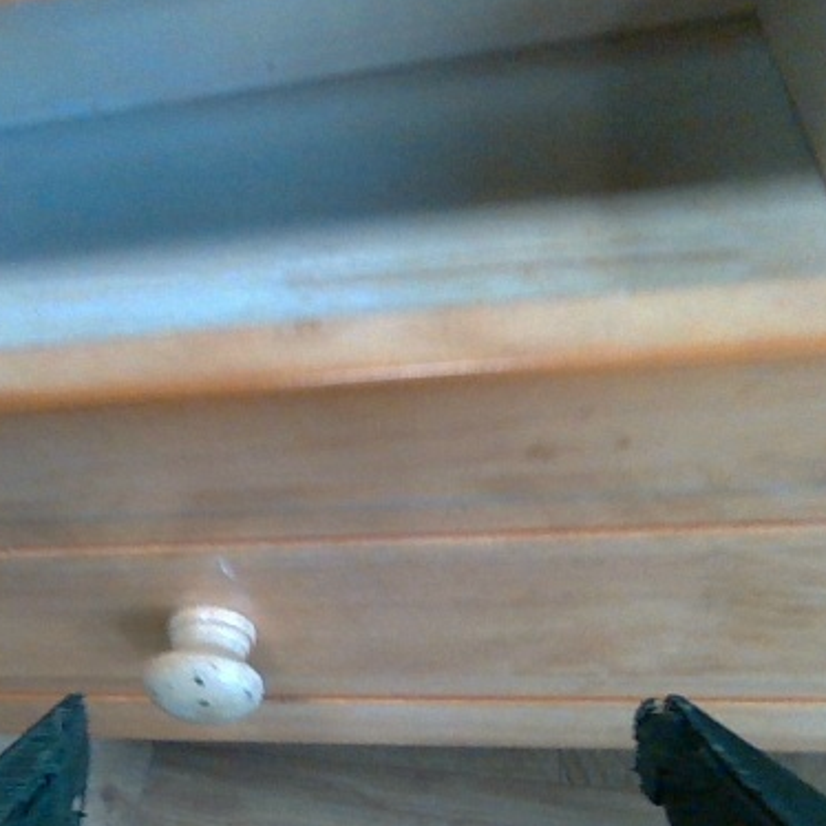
Is the pointing axis of your fingers within 20 mm of the knob?
A. No
B. Yes
Answer: A
Depth of the knob from the viewer?
A. 169 mm
B. 84 mm
Answer: A
Give the horizontal offset in the image from the fingertips to the drawer seen at [537, 321].
A. 27 mm to the right
B. 27 mm to the left
Answer: A
Robot, how far forward along the tool axis is the drawer seen at [537, 321] from your fingertips?
A. 43 mm
B. 92 mm
C. 10 mm
D. 20 mm
Answer: A
